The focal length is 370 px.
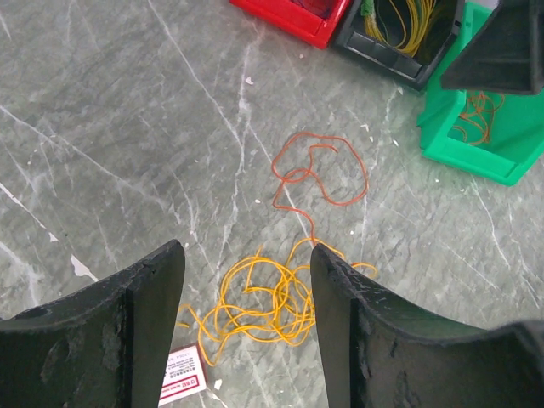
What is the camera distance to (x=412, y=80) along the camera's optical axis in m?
0.436

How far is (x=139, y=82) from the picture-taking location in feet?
1.262

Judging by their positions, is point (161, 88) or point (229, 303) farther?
point (161, 88)

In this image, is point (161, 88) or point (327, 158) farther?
point (327, 158)

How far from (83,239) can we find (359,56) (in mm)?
356

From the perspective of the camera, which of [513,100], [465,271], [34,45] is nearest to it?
[34,45]

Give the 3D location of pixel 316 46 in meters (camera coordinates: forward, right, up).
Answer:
(0.421, 0.051, 0.180)

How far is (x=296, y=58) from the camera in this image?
44.1 centimetres

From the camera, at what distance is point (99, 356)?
7.0 cm

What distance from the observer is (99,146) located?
14.06 inches

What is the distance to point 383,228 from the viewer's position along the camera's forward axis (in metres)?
0.412

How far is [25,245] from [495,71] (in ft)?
1.342

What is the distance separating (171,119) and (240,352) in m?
0.244

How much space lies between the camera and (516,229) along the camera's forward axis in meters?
0.457

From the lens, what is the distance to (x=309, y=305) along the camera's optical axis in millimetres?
369

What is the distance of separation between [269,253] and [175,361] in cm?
13.2

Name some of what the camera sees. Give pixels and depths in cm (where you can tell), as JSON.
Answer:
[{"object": "red-orange wire", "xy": [325, 169]}, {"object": "small red-and-white card", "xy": [182, 387], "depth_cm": 30.7}, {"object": "green bin", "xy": [497, 157], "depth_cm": 41.7}, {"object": "black bin", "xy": [391, 55], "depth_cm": 42.4}]

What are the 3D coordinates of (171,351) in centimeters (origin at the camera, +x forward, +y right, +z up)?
(32.7, -9.1, -13.3)
